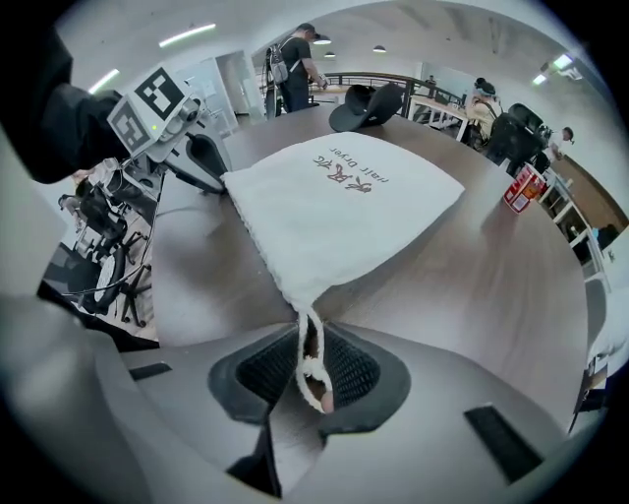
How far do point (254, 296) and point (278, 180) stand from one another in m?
0.149

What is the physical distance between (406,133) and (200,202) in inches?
19.76

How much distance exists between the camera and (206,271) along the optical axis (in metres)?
0.143

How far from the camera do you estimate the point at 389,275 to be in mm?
119

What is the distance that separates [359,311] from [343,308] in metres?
0.012

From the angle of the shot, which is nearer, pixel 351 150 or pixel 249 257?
pixel 249 257

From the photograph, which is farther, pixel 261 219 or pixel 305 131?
pixel 305 131

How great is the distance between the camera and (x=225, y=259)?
148 mm

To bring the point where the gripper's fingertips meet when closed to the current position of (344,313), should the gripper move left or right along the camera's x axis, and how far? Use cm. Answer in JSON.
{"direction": "right", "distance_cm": 3.1}

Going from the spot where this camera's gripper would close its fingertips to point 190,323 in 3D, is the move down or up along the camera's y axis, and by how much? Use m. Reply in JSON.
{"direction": "down", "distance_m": 0.020}

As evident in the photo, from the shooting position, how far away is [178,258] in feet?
0.520

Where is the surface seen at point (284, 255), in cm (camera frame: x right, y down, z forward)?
(-2.5, 0.5, 12.9)

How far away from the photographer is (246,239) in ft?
0.523

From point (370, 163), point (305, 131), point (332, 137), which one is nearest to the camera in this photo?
point (370, 163)

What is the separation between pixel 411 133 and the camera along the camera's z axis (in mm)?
294

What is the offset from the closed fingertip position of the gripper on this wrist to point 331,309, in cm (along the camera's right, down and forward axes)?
(2.2, -0.6, 0.4)

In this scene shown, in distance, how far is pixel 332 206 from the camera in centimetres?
15.4

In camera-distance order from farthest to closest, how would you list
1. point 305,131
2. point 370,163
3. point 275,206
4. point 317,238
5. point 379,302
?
point 305,131 → point 370,163 → point 275,206 → point 317,238 → point 379,302

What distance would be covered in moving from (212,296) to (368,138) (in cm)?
35.1

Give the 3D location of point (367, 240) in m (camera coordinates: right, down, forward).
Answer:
(0.048, -0.008, 0.128)

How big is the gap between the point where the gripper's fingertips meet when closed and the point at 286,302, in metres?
0.022

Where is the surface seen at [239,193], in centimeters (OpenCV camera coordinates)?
(-9.9, -7.6, 18.3)

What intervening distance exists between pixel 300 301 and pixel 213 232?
14.4cm

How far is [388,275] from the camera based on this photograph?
4.70 inches

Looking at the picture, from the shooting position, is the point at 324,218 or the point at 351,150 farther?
the point at 351,150

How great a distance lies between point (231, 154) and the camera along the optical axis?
0.314 metres
